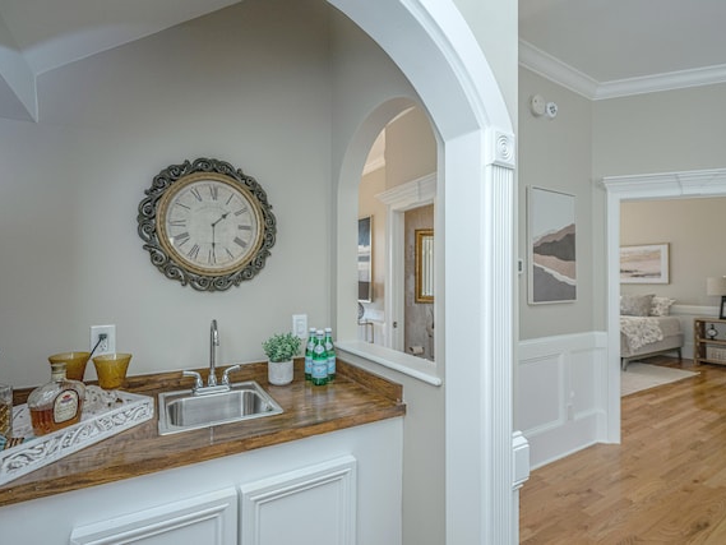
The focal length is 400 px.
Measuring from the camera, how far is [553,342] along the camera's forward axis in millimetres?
2884

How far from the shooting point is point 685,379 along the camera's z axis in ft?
16.5

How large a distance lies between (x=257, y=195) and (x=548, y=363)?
7.55ft

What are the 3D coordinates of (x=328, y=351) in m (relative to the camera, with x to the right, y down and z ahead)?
(-0.16, 0.37, 1.85)

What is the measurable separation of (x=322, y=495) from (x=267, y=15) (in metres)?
2.14

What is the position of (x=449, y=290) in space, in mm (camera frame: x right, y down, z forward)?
(279, 58, 1288)

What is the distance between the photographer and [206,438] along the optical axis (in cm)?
124

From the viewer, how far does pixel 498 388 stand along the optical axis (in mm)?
1189

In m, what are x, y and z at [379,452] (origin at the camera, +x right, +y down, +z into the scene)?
(0.06, 0.69, 1.55)

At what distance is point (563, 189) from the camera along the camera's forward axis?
118 inches

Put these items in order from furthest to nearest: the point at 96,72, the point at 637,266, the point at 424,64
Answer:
the point at 637,266
the point at 96,72
the point at 424,64

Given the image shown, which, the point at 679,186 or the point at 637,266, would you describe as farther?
the point at 637,266

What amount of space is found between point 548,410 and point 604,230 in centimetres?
148

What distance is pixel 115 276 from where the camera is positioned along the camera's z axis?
1.63 meters

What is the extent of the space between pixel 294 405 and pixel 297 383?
0.30 metres

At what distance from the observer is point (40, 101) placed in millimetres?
1498

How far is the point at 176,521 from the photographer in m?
1.16

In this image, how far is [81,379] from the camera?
1.48 m

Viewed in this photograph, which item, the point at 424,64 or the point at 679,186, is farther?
the point at 679,186

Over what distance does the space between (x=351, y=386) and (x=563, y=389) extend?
195cm

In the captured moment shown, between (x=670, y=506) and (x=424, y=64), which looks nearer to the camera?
(x=424, y=64)

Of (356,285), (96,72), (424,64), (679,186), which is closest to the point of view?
(424,64)

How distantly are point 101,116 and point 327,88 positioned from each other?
106 cm
